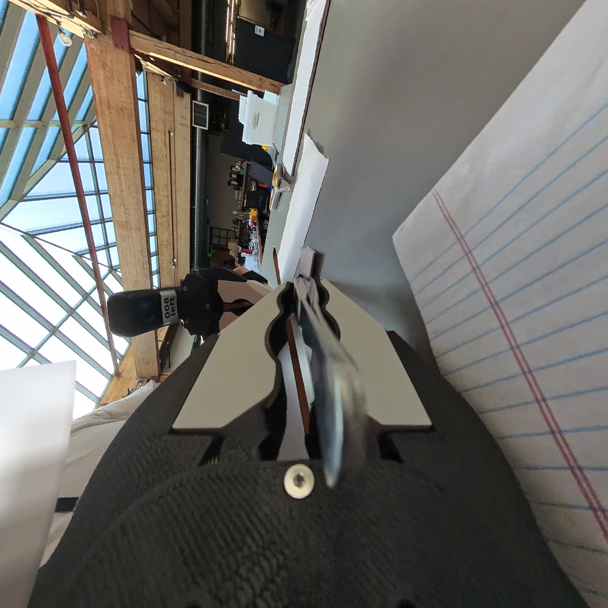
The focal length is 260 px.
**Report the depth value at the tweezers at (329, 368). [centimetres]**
7.9 centimetres

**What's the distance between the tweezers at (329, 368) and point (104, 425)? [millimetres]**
515 millimetres

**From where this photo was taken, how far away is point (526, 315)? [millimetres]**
65 millimetres

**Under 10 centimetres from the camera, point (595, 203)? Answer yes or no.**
Yes

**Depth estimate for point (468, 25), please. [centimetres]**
9.2 centimetres

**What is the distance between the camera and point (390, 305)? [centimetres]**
11.8 centimetres

